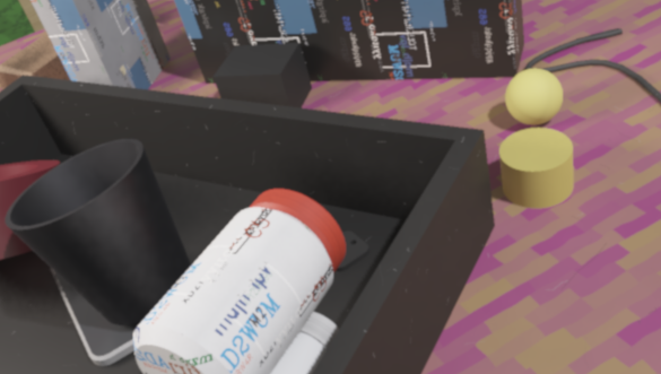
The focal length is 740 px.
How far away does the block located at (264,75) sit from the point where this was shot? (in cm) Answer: Approx. 58.6 centimeters.
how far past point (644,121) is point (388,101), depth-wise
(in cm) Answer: Approx. 9.2 centimeters.
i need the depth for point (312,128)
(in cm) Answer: Approx. 46.7 centimeters.
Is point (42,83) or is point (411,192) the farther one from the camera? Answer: Point (42,83).
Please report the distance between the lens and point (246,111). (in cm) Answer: Approx. 49.0 centimeters.
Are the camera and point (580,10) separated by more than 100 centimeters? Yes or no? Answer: No.
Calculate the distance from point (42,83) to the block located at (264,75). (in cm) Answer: Approx. 17.9 centimeters.
